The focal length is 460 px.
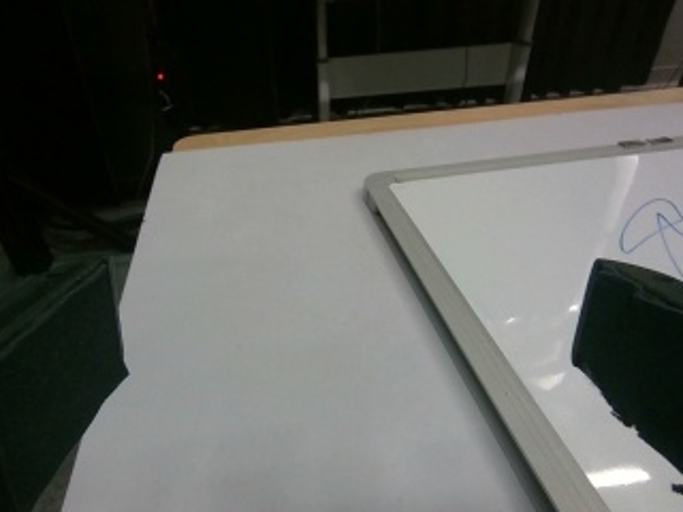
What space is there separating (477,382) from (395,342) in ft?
0.143

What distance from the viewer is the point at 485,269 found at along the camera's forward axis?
268 mm

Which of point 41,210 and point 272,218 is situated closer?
point 272,218

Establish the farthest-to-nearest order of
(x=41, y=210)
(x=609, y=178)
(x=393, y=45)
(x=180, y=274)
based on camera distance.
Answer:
(x=393, y=45) → (x=41, y=210) → (x=609, y=178) → (x=180, y=274)

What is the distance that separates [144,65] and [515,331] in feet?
4.579

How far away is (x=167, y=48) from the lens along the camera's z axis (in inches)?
70.02

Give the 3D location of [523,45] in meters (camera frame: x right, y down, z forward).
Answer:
(0.681, -0.791, 1.795)

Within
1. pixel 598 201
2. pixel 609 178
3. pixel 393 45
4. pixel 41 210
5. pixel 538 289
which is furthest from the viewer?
pixel 393 45

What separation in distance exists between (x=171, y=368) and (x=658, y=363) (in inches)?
8.06

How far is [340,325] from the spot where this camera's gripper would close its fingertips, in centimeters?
13.6

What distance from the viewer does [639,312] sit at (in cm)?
7.7

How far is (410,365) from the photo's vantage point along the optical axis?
0.736 ft

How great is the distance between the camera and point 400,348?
0.767 feet

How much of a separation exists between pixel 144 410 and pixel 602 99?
60.2 cm

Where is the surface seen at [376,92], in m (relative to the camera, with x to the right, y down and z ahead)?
(0.137, -0.654, 1.871)

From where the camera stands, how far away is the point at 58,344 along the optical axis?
6.6 cm

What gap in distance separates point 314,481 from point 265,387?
2.02 inches

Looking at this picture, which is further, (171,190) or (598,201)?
(171,190)

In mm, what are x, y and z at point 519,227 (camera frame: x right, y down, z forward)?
(112, -18, 303)

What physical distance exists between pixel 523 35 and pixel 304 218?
1.793 meters

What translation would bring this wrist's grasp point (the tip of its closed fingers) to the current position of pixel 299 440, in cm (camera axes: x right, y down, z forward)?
(-1.8, 7.0, 7.9)

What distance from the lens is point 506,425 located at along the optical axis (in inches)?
7.36

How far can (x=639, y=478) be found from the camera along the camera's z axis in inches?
6.71

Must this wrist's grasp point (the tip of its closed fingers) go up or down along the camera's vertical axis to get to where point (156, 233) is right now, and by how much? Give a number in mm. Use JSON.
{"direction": "up", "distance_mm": 24}

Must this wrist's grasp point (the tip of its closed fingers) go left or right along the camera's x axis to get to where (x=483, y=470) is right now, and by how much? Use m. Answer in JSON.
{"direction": "right", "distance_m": 0.054}

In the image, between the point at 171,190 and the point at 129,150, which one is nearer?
the point at 171,190

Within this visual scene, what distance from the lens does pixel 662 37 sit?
214.9 cm
